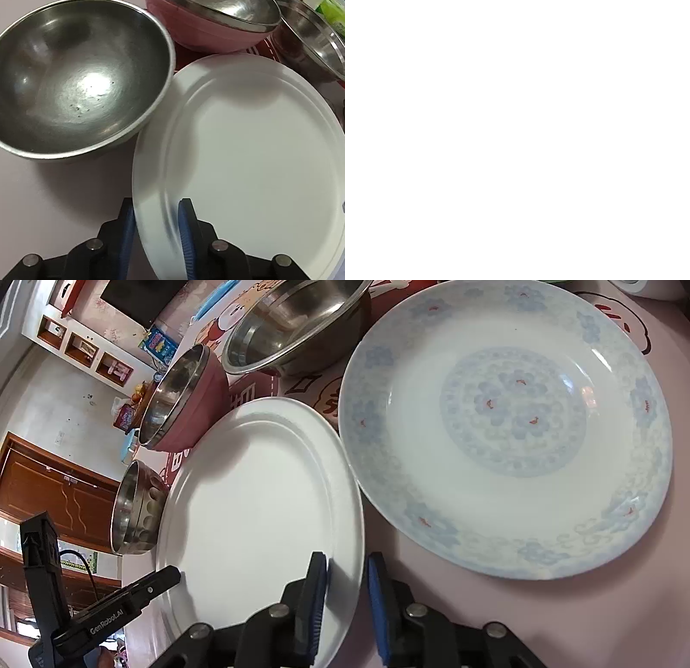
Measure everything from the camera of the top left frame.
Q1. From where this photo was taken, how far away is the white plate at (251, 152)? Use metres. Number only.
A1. 0.151

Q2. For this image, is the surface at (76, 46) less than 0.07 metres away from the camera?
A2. No

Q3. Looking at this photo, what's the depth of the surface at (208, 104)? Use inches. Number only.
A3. 6.0

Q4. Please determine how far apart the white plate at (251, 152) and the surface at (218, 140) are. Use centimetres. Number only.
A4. 2.8

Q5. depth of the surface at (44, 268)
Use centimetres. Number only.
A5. 6.0

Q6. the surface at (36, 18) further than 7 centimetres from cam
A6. Yes

